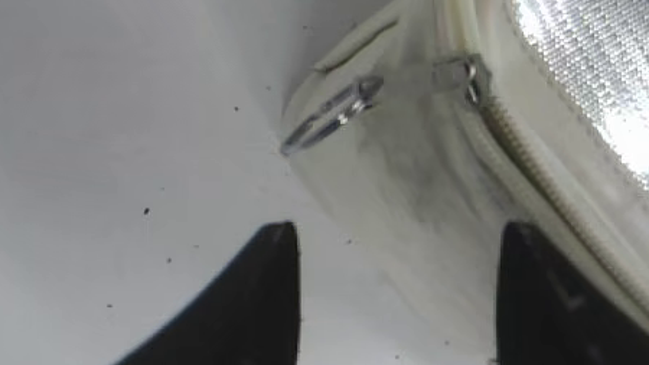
**Question:** Measure the gap from the fingertips to the bag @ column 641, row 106. Answer in mm.
**Answer:** 83mm

